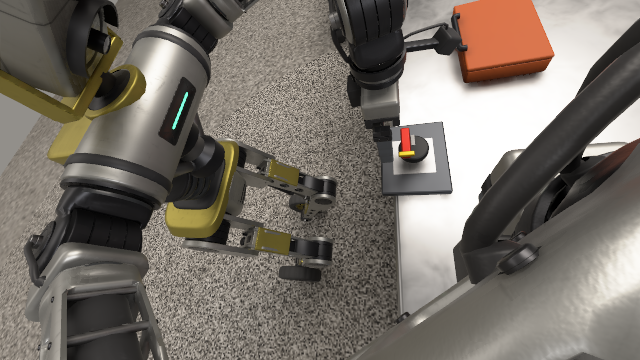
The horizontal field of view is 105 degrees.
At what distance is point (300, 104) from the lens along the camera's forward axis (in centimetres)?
184.7

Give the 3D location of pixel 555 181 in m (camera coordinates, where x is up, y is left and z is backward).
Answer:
(0.000, -0.076, -0.080)

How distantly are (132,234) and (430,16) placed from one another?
77.9 cm

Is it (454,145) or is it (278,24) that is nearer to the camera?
(454,145)

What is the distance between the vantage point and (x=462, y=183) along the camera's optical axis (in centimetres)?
43.6

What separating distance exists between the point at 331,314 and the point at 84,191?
45.12 inches

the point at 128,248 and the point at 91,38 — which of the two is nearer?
the point at 91,38

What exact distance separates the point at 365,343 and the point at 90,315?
1151mm

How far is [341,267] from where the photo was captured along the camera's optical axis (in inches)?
50.16

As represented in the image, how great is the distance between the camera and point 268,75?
6.905 feet

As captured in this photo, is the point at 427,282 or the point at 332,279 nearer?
the point at 427,282

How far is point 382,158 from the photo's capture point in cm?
40.2

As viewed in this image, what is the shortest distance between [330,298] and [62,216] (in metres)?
1.135

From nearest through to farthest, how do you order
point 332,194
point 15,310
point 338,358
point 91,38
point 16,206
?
point 91,38
point 332,194
point 338,358
point 15,310
point 16,206

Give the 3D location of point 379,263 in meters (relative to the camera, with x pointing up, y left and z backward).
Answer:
(-0.413, -0.294, -1.227)

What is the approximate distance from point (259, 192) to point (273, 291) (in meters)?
0.614

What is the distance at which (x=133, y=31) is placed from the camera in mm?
3399

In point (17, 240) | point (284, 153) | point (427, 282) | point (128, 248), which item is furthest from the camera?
point (17, 240)

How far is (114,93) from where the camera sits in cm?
35.3

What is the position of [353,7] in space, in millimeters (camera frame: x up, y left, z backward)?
(160, -31, -230)

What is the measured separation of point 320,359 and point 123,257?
3.752 ft

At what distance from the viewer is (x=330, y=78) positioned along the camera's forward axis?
1.864m

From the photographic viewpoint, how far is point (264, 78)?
6.904ft
